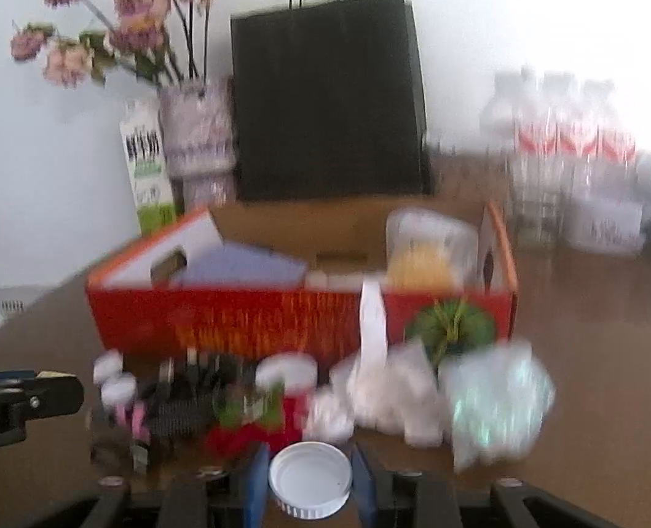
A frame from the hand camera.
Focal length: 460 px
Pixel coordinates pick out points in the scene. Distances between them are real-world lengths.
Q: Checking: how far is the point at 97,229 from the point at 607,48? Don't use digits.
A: one hundred two centimetres
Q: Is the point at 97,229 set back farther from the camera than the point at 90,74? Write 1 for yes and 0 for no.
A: 1
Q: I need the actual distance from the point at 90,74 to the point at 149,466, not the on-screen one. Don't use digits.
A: sixty centimetres
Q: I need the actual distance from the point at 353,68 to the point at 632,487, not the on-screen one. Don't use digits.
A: fifty-four centimetres
